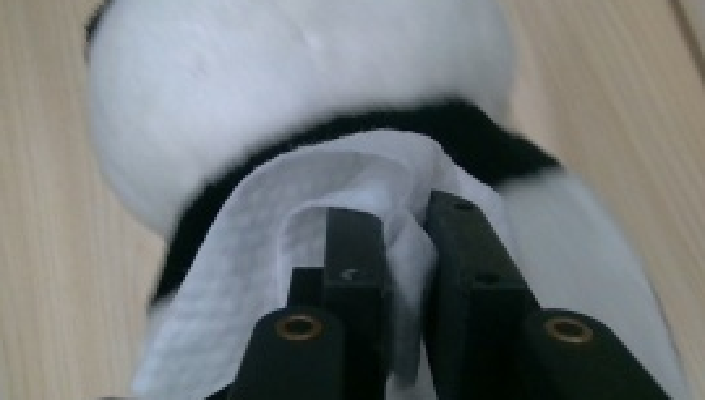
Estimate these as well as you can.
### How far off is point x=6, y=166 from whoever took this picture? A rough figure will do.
around 25 cm

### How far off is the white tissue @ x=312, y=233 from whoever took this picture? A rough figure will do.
around 10 cm

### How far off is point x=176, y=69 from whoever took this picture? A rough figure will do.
around 14 cm

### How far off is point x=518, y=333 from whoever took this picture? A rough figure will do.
around 7 cm

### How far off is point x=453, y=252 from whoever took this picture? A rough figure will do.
around 8 cm

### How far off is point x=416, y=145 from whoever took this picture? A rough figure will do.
around 11 cm

